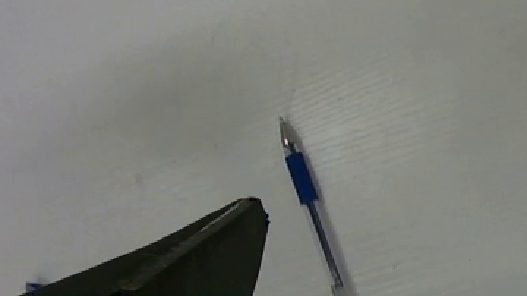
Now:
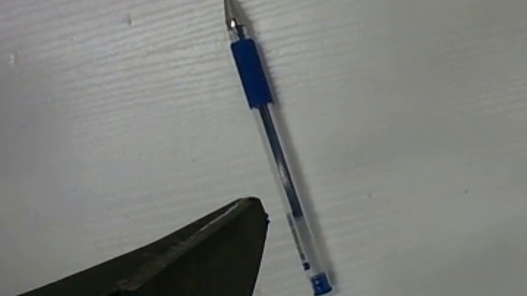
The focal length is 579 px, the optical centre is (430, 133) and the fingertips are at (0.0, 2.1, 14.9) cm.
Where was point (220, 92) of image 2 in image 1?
[277, 197]
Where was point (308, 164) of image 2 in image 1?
[347, 245]
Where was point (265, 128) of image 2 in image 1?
[312, 219]
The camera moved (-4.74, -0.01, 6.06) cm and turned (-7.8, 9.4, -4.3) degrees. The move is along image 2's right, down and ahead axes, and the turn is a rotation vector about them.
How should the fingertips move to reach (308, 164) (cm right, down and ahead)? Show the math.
Match in image 1: (347, 245)
Lens distortion: small
Corrected for the turn = (347, 245) rotated by (7.8, -9.4, 4.3) degrees = (243, 157)
Disparity in x = 243 - 308 = -65 px
Pixels from centre = 243 - 430 = -187 px
Depth = (focal length * move right - pixels from centre * move ahead) / disparity = (579 * (-4.74) - (-187) * 6.06) / (-65) = (-2744.46 - (-1133.22)) / (-65) = -1611.24 / (-65) = 24.8 cm
Right of the camera = (x - centre x) * depth / focal length = (308 - 430) * 24.8 / 579 = -5.2 cm
Down from the camera = (y - centre y) * depth / focal length = (164 - 133) * 24.8 / 579 = 1.3 cm
From the fingertips = (right, down, depth) - fingertips = (-5.2, 1.3, 24.8) - (0.0, 2.1, 14.9) = (-5.2, -0.8, 9.9) cm
Would closing now pinch that exact spot? no
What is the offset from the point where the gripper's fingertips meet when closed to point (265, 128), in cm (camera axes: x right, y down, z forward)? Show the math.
Match in image 1: (312, 219)
Lens distortion: small
Corrected for the turn = (312, 219) rotated by (7.8, -9.4, 4.3) degrees = (207, 129)
Disparity in x = 207 - 265 = -58 px
Pixels from centre = 207 - 430 = -223 px
Depth = (focal length * move right - pixels from centre * move ahead) / disparity = (579 * (-4.74) - (-223) * 6.06) / (-58) = (-2744.46 - (-1351.38)) / (-58) = -1393.08 / (-58) = 24.0 cm
Right of the camera = (x - centre x) * depth / focal length = (265 - 430) * 24.0 / 579 = -6.8 cm
Down from the camera = (y - centre y) * depth / focal length = (128 - 133) * 24.0 / 579 = -0.2 cm
From the fingertips = (right, down, depth) - fingertips = (-6.8, -0.2, 24.0) - (0.0, 2.1, 14.9) = (-6.8, -2.3, 9.1) cm
Would closing now pinch that exact spot? no
